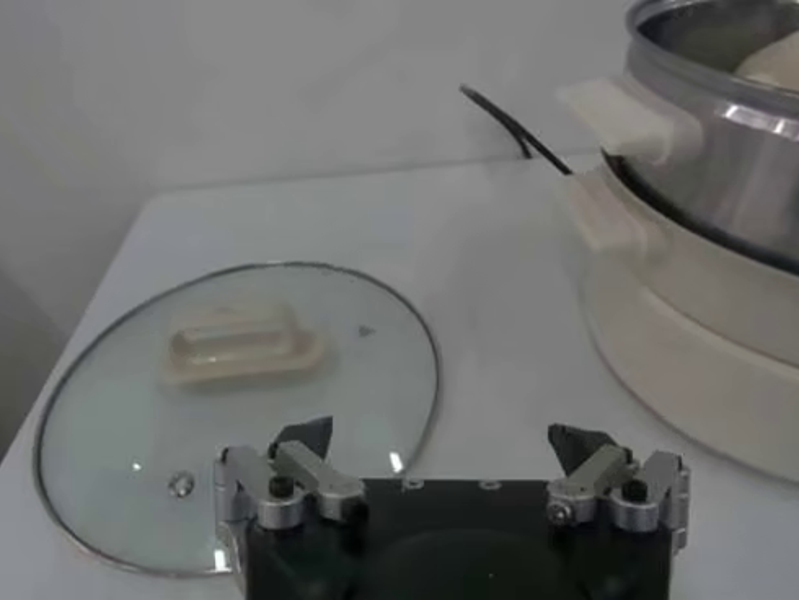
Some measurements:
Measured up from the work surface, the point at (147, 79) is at 12.7 centimetres.
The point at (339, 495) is 19.5 centimetres above the work surface.
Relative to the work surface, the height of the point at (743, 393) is 6.1 centimetres.
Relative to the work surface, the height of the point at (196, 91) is 11.1 centimetres.
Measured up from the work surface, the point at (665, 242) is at 13.4 centimetres.
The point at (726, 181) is 17.9 centimetres above the work surface.
